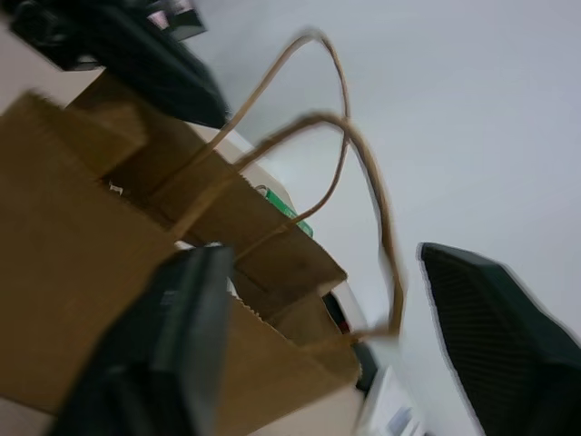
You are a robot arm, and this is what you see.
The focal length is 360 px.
From the viewpoint of this shot, is the point at (x=37, y=325) under 28 cm away?
Yes
I need the depth offset of the point at (x=221, y=105) relative to the point at (x=484, y=419), please. (in centimeters) Round it.
Approximately 9 cm
So which is further, the point at (x=457, y=292) or the point at (x=67, y=315)?
The point at (x=67, y=315)
Need depth of the point at (x=86, y=262) from the camera. (in centimeters) Round it.
Approximately 14 cm
What's the distance from my viewpoint to the point at (x=162, y=32)? (in centimeters) Round it.
Approximately 14 cm
Kindly provide the distance between the point at (x=37, y=325) and the point at (x=162, y=32). (in centimeters) Round it.
Approximately 14 cm
